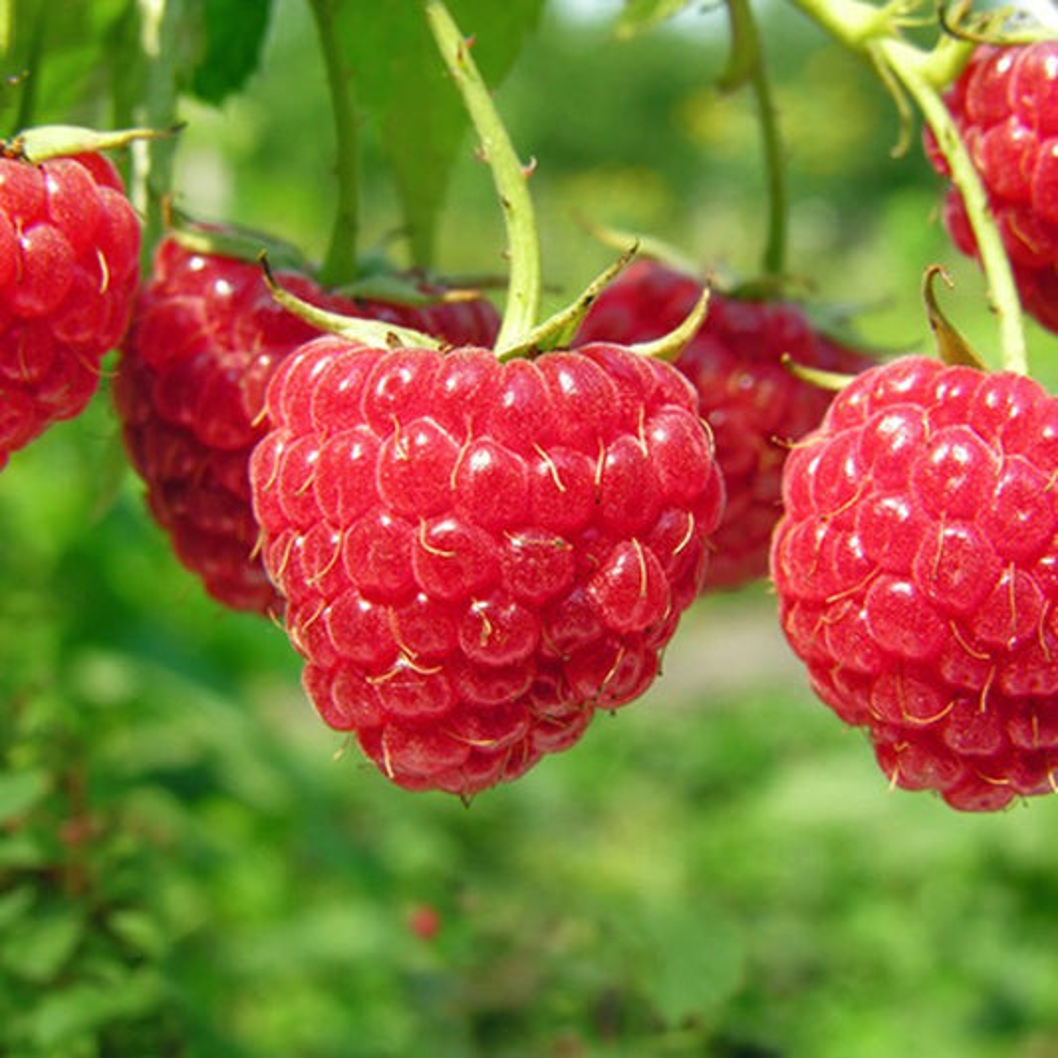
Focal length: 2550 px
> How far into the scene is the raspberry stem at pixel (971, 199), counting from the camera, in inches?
Maybe 4.6 inches.
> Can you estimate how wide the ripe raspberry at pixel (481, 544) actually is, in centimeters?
About 2.0 centimeters.
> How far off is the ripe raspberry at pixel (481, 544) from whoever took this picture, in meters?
The depth is 0.108 meters.
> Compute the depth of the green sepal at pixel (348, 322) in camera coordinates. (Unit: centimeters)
Close to 11.6 centimeters.
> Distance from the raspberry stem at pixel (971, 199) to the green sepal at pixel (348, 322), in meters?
Looks like 0.029 meters.
